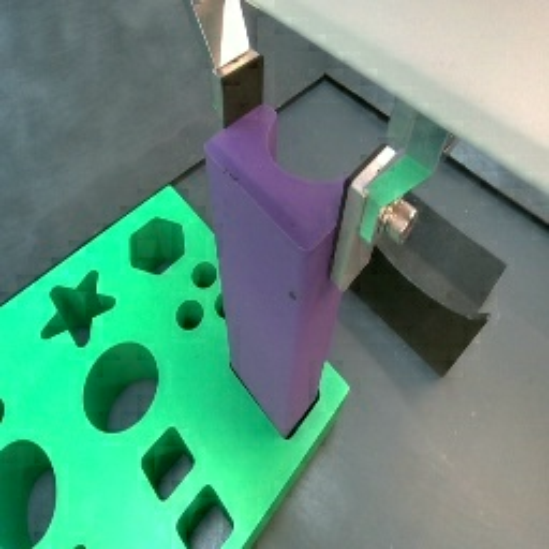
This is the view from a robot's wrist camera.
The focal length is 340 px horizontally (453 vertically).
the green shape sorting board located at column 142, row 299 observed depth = 0.275 m
